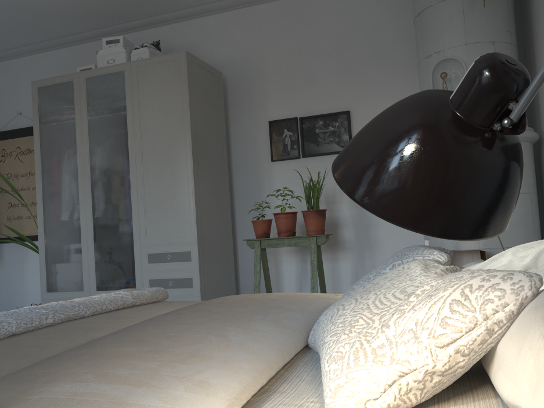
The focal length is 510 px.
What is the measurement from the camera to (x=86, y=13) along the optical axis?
4.50m

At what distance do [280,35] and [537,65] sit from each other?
6.58 ft

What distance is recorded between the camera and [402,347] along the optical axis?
75cm

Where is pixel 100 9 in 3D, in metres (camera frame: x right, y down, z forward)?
(-1.48, -1.67, 4.45)

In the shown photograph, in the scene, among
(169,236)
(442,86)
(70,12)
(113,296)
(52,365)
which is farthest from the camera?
(70,12)

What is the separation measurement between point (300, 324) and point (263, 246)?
248cm

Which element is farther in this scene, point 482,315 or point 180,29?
point 180,29

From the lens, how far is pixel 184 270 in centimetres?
371

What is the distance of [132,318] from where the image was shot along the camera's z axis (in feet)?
5.68

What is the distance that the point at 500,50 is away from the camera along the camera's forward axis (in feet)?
10.2

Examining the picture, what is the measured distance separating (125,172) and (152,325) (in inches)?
217

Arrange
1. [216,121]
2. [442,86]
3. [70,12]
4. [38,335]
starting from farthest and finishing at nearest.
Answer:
[70,12] → [216,121] → [442,86] → [38,335]

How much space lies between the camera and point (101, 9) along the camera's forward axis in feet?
14.6

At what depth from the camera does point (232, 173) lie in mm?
4421

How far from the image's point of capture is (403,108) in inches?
15.7

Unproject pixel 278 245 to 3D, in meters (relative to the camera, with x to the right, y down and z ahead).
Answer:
(0.05, 0.30, 3.73)

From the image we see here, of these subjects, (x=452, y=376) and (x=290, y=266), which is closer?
(x=452, y=376)

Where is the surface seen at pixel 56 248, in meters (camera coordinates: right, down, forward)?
(-2.72, 0.56, 6.53)

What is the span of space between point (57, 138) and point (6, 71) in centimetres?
161

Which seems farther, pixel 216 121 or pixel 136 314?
pixel 216 121

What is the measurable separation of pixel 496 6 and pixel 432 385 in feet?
9.92

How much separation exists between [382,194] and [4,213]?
5578 millimetres

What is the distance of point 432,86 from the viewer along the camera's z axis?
327 centimetres
